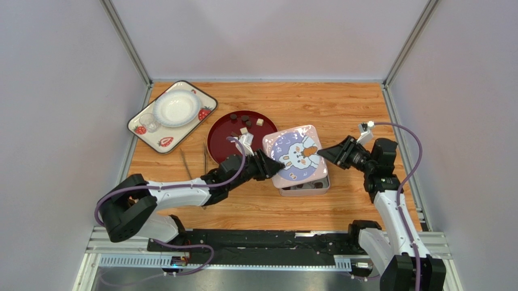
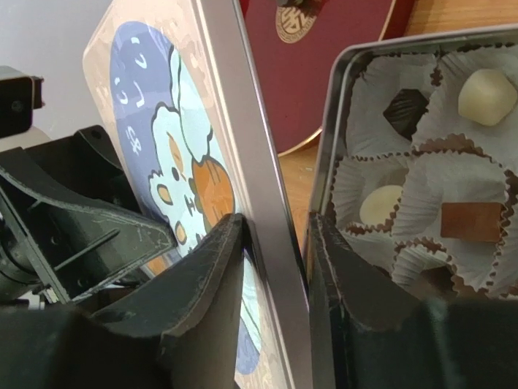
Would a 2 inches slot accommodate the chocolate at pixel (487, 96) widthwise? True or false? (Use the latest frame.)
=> true
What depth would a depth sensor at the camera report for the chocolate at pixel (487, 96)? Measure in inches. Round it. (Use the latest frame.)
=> 10 inches
